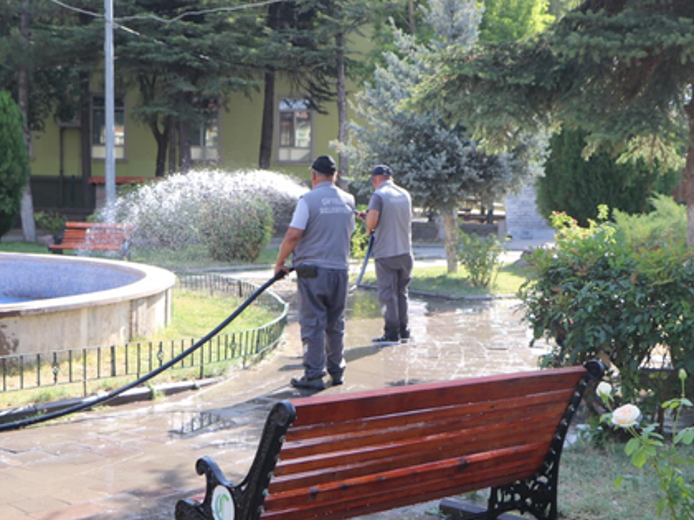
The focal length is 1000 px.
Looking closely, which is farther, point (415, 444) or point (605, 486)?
point (605, 486)

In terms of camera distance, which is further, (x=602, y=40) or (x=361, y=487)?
(x=602, y=40)

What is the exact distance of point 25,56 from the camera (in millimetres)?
27661

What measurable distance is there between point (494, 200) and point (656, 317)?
41.5 ft

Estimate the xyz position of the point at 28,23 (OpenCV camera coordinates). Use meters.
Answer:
(-9.01, -6.70, 28.75)

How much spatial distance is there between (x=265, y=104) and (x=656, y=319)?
92.9 ft

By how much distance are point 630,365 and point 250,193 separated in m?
15.5

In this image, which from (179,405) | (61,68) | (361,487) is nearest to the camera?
(361,487)

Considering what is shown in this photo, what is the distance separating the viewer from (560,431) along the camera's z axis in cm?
434

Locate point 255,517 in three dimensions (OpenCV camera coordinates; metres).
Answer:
(-0.31, 0.88, 3.39)

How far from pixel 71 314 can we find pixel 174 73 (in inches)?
879

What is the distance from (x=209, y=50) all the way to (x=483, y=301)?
16562 millimetres

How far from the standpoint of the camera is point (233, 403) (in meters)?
8.17

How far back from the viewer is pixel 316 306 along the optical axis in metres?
8.59

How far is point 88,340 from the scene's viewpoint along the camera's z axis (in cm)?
897

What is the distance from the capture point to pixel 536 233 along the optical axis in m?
35.1

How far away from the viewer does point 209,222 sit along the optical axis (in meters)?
20.7

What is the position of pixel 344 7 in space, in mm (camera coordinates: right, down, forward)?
(-68, -7588, 30052)

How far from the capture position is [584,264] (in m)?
6.87

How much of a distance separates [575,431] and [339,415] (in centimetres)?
389

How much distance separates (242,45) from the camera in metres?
30.2

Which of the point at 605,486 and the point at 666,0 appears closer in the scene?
the point at 605,486

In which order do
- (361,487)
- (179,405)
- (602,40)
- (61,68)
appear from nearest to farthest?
(361,487), (179,405), (602,40), (61,68)
